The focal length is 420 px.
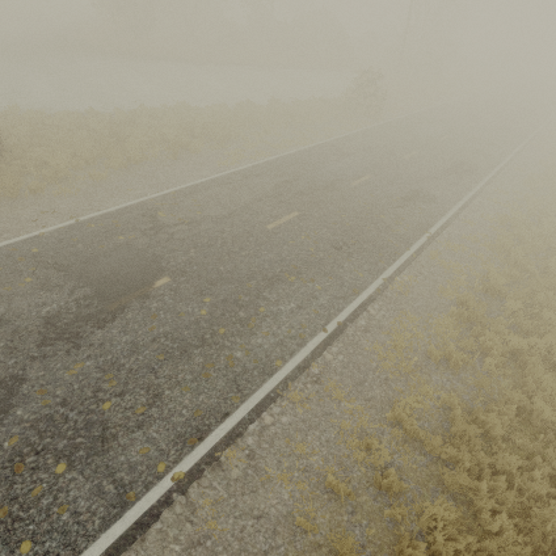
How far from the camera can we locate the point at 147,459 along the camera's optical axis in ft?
21.5

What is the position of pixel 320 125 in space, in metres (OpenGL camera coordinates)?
(2.41, 8.20, -22.67)

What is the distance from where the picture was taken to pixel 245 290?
32.8ft

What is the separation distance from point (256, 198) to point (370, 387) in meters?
7.85

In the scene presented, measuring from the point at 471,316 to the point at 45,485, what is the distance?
918cm

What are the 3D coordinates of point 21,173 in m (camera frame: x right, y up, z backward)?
(-7.64, 3.15, -14.02)

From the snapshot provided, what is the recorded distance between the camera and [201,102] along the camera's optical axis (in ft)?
78.6

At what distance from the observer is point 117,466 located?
644cm

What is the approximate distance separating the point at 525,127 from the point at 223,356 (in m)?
30.8

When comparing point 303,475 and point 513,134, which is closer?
point 303,475

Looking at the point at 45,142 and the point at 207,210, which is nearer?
the point at 207,210

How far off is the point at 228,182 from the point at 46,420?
978 cm

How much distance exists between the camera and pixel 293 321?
9354 millimetres

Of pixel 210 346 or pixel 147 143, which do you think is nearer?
pixel 210 346

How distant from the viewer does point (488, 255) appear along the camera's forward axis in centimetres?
1328

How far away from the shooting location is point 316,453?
276 inches

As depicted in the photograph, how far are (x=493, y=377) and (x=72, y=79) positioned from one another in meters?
25.1

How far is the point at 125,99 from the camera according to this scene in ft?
74.6

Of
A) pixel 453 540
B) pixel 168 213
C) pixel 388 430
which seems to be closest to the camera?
pixel 453 540

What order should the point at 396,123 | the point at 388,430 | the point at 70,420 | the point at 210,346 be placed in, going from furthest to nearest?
1. the point at 396,123
2. the point at 210,346
3. the point at 388,430
4. the point at 70,420

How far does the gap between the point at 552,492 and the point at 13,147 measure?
1700 centimetres

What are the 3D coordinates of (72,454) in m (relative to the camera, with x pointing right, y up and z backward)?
(-2.94, -2.58, -6.52)

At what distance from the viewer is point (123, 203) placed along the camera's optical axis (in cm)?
1290
